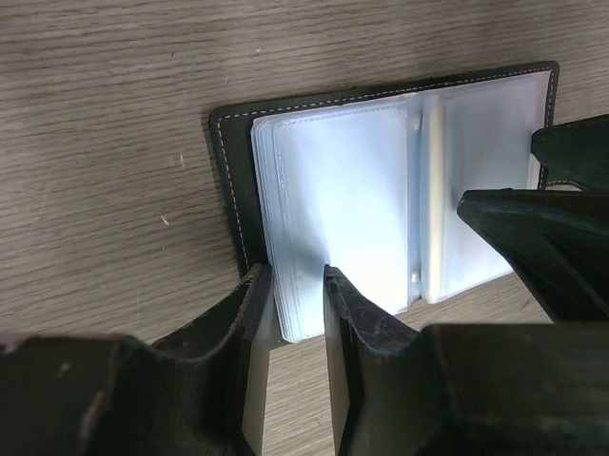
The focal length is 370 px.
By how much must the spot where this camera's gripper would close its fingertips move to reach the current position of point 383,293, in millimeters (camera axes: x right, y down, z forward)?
(39, 11, 22)

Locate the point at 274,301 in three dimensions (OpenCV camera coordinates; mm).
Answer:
(-13, 29, 152)

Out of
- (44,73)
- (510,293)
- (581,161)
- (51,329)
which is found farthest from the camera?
(510,293)

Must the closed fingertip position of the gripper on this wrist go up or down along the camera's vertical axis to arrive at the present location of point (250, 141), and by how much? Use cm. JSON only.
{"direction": "up", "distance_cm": 4.9}

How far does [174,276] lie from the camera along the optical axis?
0.466ft

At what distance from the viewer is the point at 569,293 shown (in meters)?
0.132

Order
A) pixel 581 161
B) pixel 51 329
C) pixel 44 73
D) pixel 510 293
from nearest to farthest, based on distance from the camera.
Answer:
pixel 44 73, pixel 51 329, pixel 581 161, pixel 510 293

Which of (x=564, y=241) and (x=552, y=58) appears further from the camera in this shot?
(x=552, y=58)

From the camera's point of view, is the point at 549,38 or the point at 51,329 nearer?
the point at 51,329

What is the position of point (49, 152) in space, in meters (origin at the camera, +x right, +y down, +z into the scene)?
(-0.079, -0.024, 0.114)

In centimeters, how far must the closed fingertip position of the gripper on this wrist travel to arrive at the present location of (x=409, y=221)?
5.6

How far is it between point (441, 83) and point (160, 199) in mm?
118

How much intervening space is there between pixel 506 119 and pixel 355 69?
75mm

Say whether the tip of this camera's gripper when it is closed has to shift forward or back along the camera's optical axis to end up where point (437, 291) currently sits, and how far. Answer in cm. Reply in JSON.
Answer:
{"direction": "forward", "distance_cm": 3.1}

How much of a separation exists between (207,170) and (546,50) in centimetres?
15.7

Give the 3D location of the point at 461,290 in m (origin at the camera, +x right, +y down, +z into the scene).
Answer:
(0.079, 0.030, 0.188)

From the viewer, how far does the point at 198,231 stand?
0.456 ft

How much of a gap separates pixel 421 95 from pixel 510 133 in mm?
51

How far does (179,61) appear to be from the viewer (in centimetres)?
11.8

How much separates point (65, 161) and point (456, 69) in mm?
149

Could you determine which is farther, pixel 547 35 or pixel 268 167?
pixel 547 35

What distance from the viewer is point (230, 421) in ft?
0.207

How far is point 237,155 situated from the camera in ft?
0.429

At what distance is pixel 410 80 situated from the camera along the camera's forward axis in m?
0.147

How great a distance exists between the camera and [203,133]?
0.128 m

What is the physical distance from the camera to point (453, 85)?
0.152m

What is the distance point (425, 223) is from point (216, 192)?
91mm
